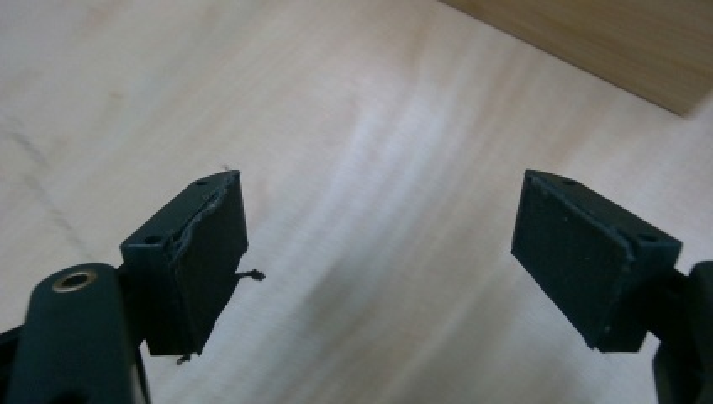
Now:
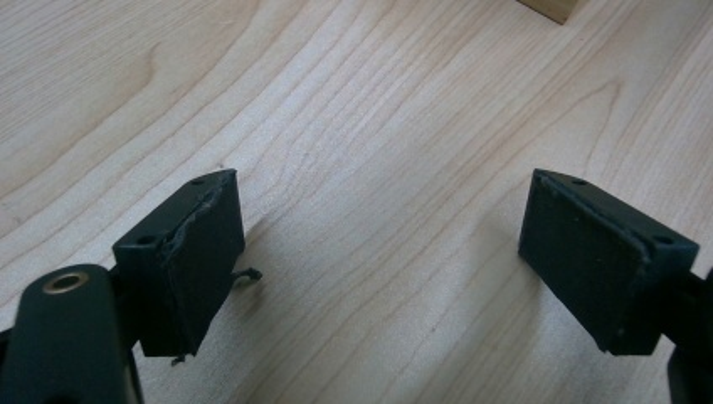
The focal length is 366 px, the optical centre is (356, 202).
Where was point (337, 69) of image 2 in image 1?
[439, 191]
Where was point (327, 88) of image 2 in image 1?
[432, 213]
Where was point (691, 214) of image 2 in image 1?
out of view
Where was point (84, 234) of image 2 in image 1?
[229, 375]
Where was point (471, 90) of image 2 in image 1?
hidden
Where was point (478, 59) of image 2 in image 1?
[589, 170]
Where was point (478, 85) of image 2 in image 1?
hidden
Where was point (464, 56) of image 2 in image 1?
[573, 166]
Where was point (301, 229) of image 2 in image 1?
[423, 375]
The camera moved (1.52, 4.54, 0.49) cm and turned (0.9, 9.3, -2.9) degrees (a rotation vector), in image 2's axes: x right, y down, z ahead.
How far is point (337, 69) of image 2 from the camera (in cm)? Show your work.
Match in image 1: (439, 191)
Lens distortion: small
With the camera's turn undone = (439, 191) rotated by (-0.9, -9.3, 2.9) degrees = (379, 200)
Disparity in y = 200 - 69 = 131 px
Pixels from centre = 200 - 202 = -2 px
Depth = (focal length × move down - pixels from centre × move ahead) / disparity = (366 × 4.54 - (-2) × 0.49) / 131 = (1661.64 - (-0.98)) / 131 = 1662.62 / 131 = 12.7 cm
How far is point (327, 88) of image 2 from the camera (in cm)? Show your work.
Match in image 1: (432, 213)
Lens distortion: small
With the camera's turn undone = (432, 213) rotated by (-0.9, -9.3, 2.9) degrees = (371, 221)
Disparity in y = 221 - 88 = 133 px
Pixels from centre = 221 - 202 = 19 px
Depth = (focal length × move down - pixels from centre × move ahead) / disparity = (366 × 4.54 - 19 × 0.49) / 133 = (1661.64 - 9.31) / 133 = 1652.33 / 133 = 12.4 cm
